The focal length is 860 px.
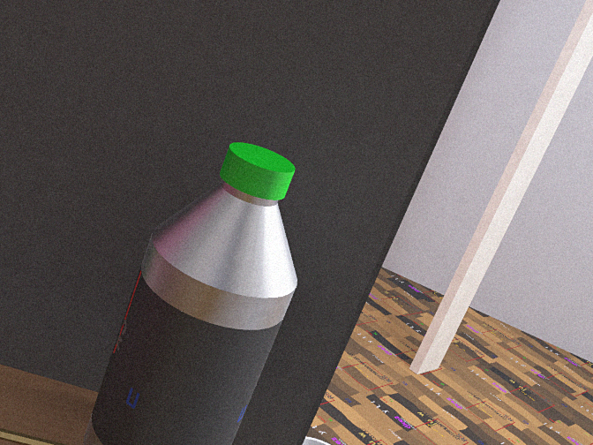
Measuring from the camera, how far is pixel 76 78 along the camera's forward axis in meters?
0.441

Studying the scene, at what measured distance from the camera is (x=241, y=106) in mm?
432

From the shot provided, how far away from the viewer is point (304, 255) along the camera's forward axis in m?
0.451

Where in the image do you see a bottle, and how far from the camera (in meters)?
(201, 313), 0.358 meters

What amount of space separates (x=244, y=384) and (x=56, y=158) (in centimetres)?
16.6

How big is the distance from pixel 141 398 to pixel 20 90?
180 millimetres

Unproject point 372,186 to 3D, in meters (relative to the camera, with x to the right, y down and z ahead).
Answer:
(0.038, -0.018, 0.435)

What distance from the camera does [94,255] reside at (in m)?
0.469

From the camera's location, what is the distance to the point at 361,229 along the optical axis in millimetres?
442

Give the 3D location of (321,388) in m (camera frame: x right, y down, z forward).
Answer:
(0.014, 0.091, 0.478)

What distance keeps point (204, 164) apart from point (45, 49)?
10.1 cm

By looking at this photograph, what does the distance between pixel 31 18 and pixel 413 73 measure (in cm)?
19.5

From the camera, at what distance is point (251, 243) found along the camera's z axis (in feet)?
1.185

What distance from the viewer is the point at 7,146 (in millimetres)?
458

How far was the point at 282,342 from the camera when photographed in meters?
0.467
